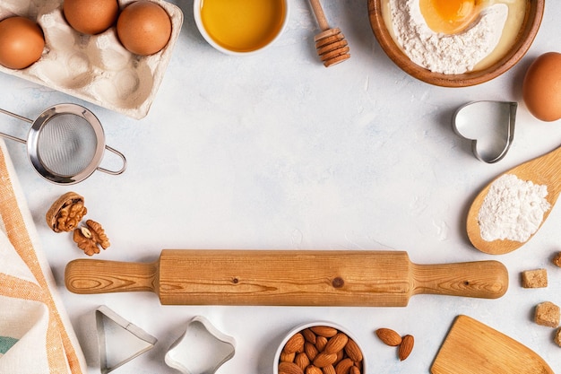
- how far between the walnut shell at x=66, y=213 and the wooden rolling pin at x=287, y=278
Answer in mm.
- 193 millimetres
- Estimate how far the spot at pixel x=361, y=72 lies from the rolling pin handle at x=461, y=279 in the physical scene. Answer in mm.
- 195 millimetres
- Find the depth of the walnut shell. Answer in mm.
- 741 millimetres
- Could you estimate how far the rolling pin handle at x=461, y=279 is from the camera in mm?
- 734 millimetres
- Please give distance of the spot at pixel x=177, y=257 from the metal cookie cutter at x=487, y=127. Answer in mm.
- 283 millimetres
- Depth to the wooden rolling pin, please. Answer in mm.
- 730 millimetres
